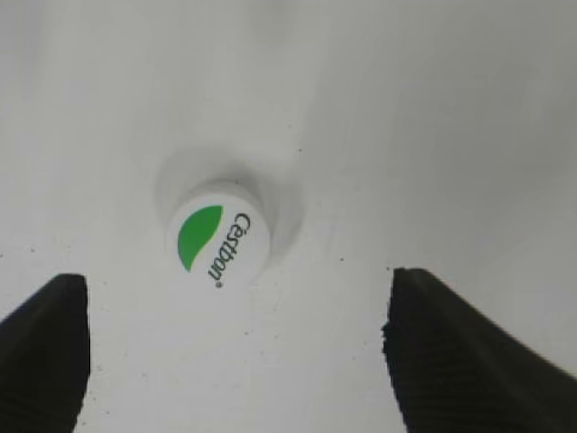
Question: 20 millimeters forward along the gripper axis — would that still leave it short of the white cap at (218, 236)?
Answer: yes

